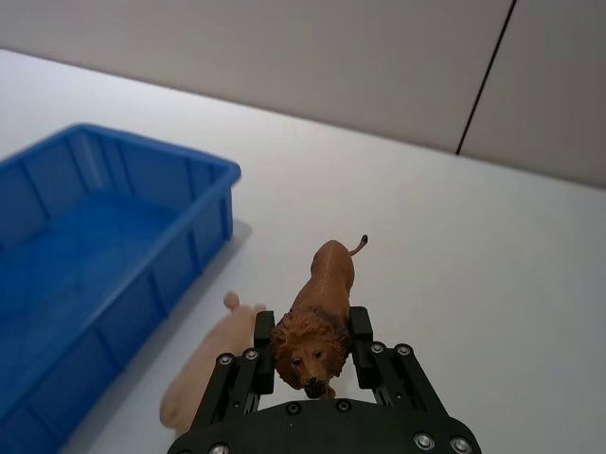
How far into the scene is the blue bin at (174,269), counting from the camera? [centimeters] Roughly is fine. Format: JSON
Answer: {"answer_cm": 27}
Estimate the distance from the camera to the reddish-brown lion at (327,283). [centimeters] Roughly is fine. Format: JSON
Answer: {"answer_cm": 17}
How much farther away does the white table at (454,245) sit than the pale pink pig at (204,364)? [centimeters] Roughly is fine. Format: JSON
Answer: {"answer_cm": 16}
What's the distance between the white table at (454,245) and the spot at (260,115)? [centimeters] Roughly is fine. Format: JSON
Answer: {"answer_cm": 33}
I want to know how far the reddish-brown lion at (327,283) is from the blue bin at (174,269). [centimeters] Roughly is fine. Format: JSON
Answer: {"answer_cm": 14}
